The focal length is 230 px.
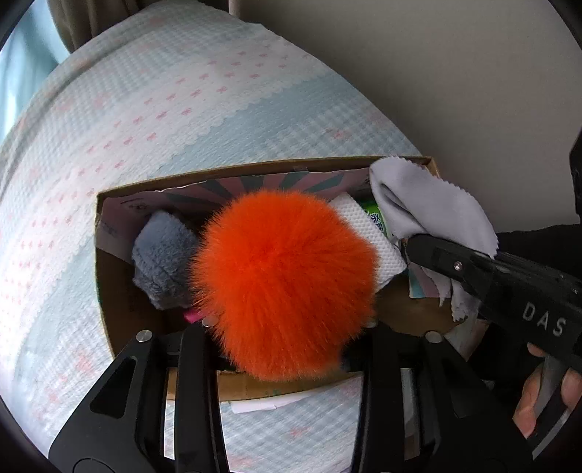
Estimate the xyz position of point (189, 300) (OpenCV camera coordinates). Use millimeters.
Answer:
(-90, 58, 183)

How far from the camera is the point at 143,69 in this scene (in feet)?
0.878

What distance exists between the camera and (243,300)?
0.206ft

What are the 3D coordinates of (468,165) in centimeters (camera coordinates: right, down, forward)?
(36.2, -13.8, 34.1)

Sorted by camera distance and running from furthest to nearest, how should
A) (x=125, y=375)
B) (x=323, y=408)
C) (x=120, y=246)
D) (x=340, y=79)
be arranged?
(x=340, y=79)
(x=323, y=408)
(x=120, y=246)
(x=125, y=375)

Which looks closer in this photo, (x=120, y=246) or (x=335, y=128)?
(x=120, y=246)

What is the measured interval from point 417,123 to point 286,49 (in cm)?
30.1

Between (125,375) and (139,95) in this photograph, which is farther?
(139,95)

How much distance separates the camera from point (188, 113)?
0.884ft

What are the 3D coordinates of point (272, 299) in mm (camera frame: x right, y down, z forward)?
(-5, 17, 61)

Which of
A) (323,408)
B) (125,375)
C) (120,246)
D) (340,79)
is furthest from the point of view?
(340,79)

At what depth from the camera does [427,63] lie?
258 mm

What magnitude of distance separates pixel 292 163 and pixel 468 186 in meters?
0.437

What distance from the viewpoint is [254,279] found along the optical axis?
63 mm

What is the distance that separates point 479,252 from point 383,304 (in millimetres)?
163

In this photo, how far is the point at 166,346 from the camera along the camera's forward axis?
67 mm

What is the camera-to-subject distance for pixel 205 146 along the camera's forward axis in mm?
266

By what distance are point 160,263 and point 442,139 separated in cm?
50.1

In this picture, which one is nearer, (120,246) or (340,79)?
(120,246)

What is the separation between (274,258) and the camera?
0.210 feet

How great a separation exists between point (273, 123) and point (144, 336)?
0.960 feet

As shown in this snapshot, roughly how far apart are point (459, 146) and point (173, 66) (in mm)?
559

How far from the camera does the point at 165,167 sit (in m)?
0.254
